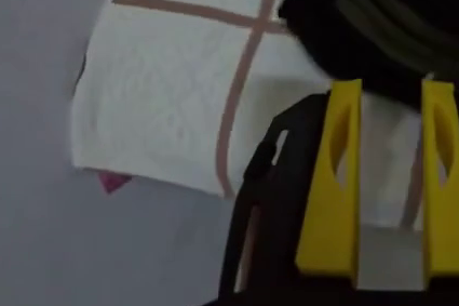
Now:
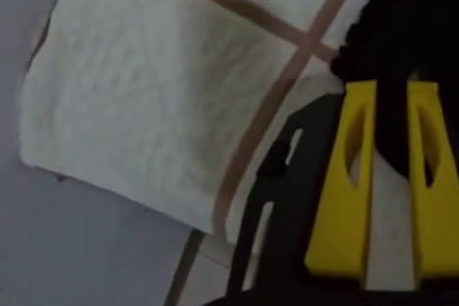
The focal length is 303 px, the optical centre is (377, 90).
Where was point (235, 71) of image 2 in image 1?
[214, 56]
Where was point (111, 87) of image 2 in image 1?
[133, 91]
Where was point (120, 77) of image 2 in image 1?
[138, 82]
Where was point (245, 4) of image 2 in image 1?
[212, 11]
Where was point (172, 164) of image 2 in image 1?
[182, 136]
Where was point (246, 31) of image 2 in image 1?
[216, 28]
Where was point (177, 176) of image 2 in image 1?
[187, 145]
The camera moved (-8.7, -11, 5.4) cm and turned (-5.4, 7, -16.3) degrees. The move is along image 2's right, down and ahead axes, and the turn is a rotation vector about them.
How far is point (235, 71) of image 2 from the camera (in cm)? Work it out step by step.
Same point in image 1: (214, 56)
Lens distortion: too large to triangulate
Depth by eye ≈ 23.6 cm
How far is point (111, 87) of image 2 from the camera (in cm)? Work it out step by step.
Same point in image 1: (133, 91)
Lens distortion: too large to triangulate
Depth by eye ≈ 20.0 cm
